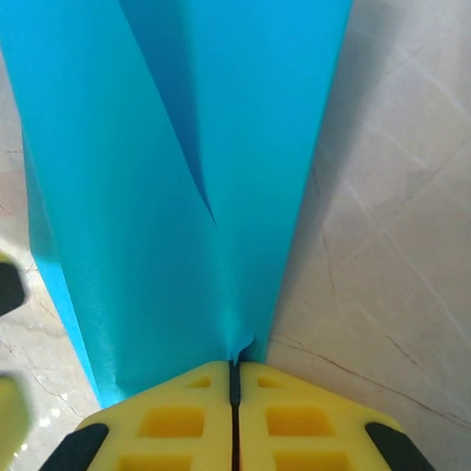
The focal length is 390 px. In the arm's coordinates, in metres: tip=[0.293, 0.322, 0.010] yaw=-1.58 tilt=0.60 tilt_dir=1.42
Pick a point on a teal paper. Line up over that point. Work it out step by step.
Teal paper: at (171, 111)
Spot straight below the gripper: (240, 377)
Error right in the image ≈ -0.011 m
Error up in the image ≈ 0.062 m
Image right, in the arm's axes = (cos(yaw), sin(yaw)) = (cos(-1.58), sin(-1.58)) = (-0.009, -1.000)
Image up, in the arm's axes = (-sin(yaw), cos(yaw)) = (1.000, -0.009)
Move = error right × image right + error up × image up = -0.011 × (-0.009, -1.000) + 0.062 × (1.000, -0.009) = (0.062, 0.010) m
Target = tip + move = (0.293, 0.322) + (0.062, 0.010) = (0.355, 0.332) m
Distance to move = √(0.062² + 0.010²) = 0.063 m
Lined up already (within 0.02 m)? 0.063 ≥ 0.02, so no
